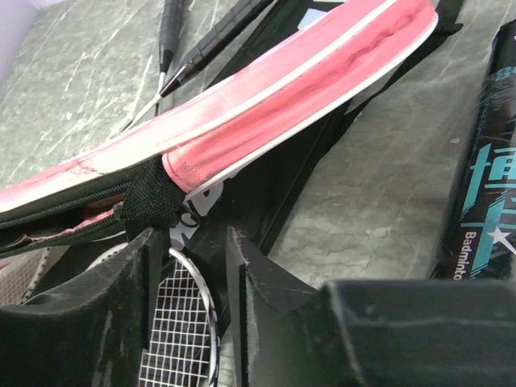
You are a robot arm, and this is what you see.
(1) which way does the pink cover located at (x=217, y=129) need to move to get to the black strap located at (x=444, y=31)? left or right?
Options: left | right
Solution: right
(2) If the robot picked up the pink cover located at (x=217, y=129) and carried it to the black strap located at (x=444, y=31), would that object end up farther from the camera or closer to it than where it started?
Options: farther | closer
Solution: farther
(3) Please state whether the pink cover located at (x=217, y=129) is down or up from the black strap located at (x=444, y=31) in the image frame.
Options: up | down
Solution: down
